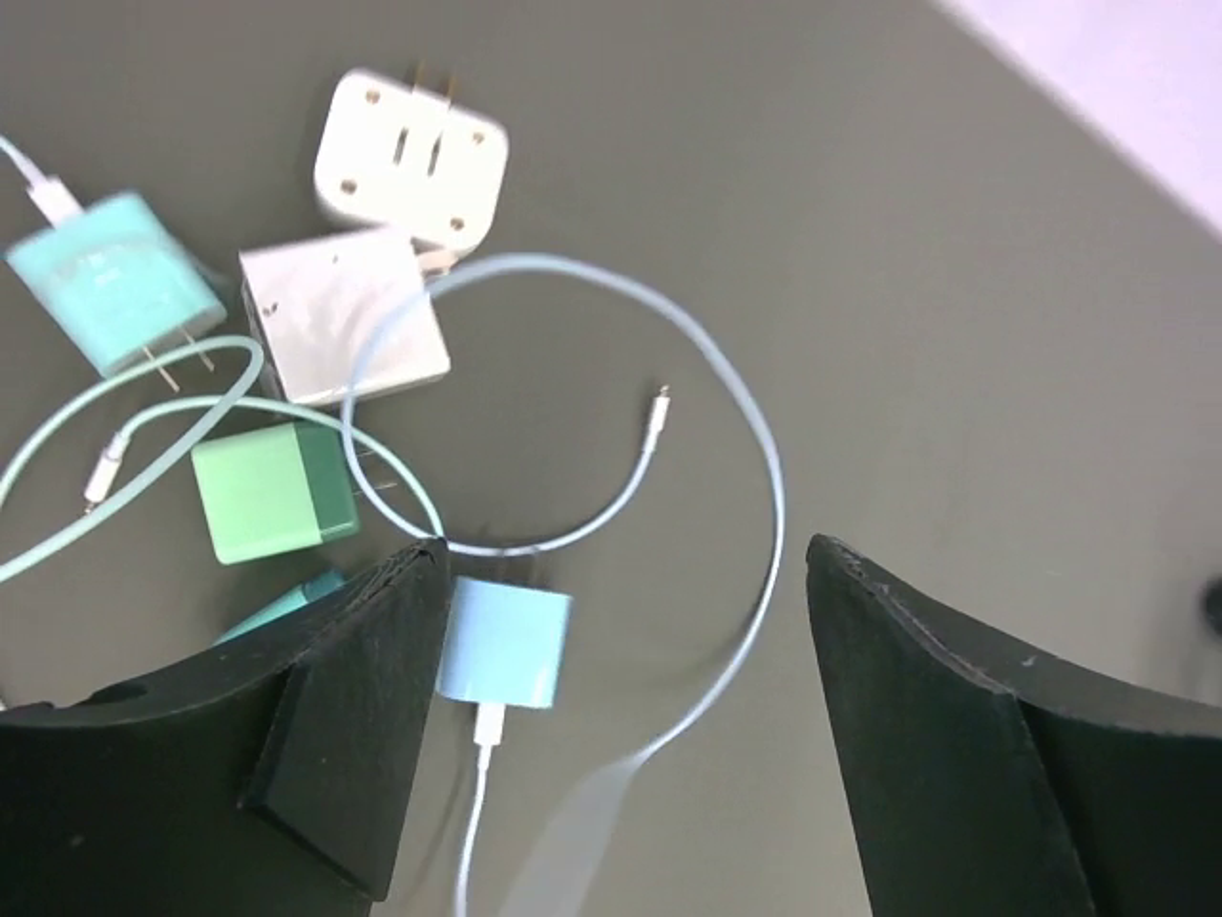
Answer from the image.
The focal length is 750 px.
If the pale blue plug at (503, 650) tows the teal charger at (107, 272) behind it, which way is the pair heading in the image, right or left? right
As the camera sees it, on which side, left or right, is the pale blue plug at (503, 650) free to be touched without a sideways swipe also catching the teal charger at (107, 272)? right
